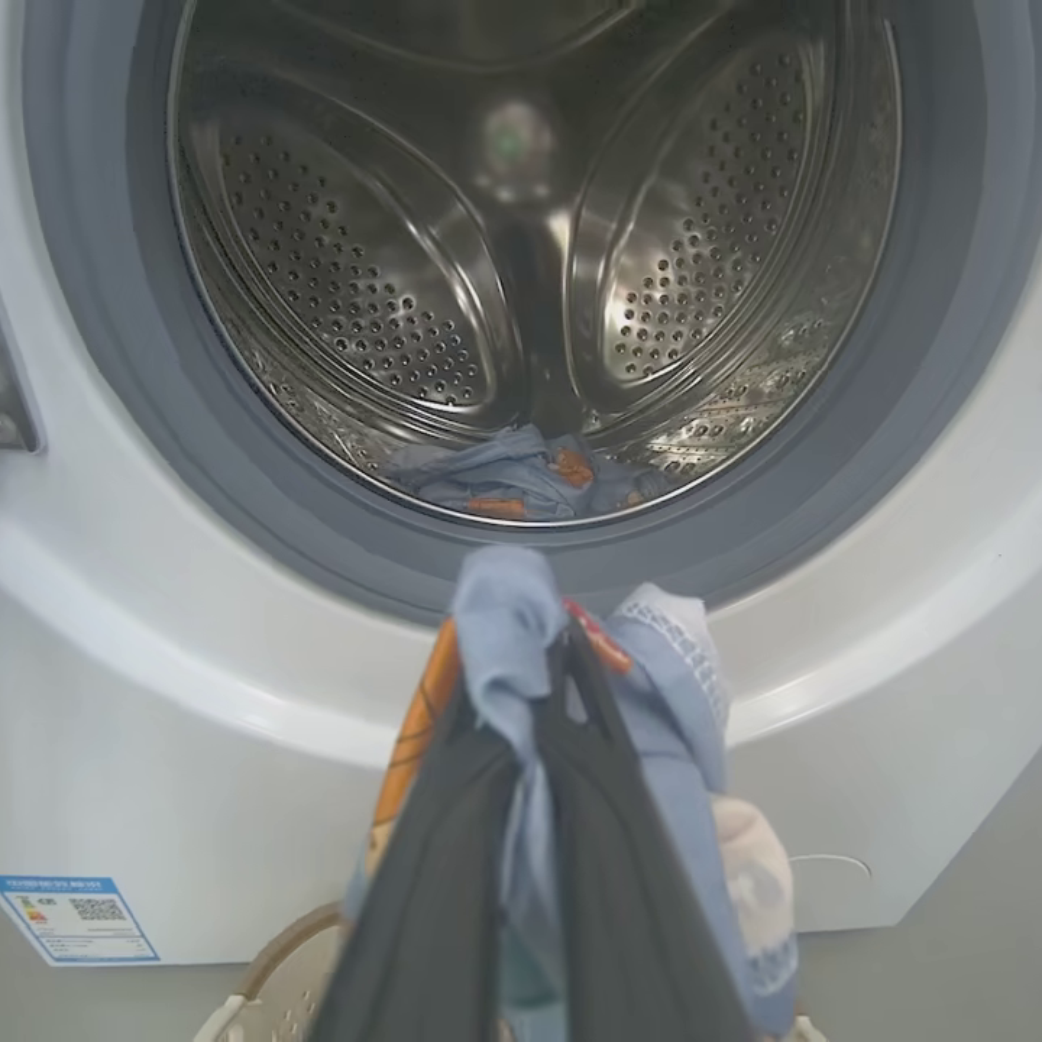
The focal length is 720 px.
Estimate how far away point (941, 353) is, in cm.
26.4
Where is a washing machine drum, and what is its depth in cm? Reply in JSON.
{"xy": [624, 226], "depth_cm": 54.5}
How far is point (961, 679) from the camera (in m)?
0.350
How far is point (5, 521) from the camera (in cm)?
26.0
